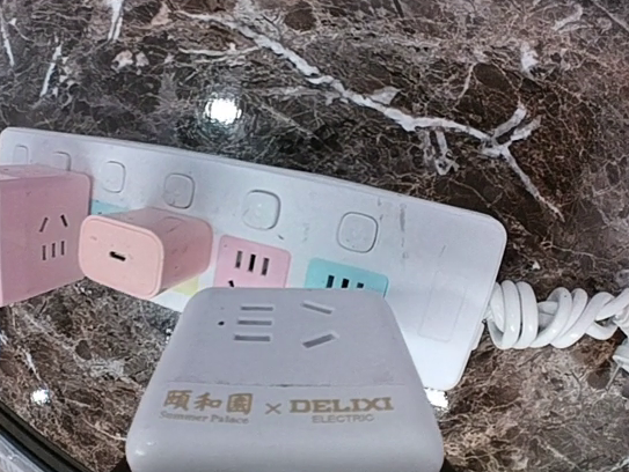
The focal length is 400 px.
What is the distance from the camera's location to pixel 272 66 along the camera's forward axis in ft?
0.618

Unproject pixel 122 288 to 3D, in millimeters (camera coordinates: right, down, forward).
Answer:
(-74, 20, 141)

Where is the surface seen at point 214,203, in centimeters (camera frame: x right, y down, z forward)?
(-4.4, -1.5, 17.2)

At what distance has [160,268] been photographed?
136 mm

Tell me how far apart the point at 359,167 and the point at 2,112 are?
0.278 meters

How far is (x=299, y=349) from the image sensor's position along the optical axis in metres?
0.080

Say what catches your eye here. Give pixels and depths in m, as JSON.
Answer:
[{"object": "white cube adapter", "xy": [285, 408], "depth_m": 0.063}]

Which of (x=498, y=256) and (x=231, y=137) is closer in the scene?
(x=498, y=256)

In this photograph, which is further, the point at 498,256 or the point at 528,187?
the point at 528,187

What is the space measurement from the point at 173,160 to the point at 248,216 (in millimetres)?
46

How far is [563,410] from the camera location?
0.178 m

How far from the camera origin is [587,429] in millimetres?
175

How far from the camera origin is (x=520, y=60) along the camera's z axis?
16.2 cm

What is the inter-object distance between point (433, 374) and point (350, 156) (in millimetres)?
107

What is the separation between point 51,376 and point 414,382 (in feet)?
1.016

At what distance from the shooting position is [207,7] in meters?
0.191

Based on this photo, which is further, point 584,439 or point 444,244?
point 584,439

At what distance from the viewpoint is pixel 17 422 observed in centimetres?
28.6
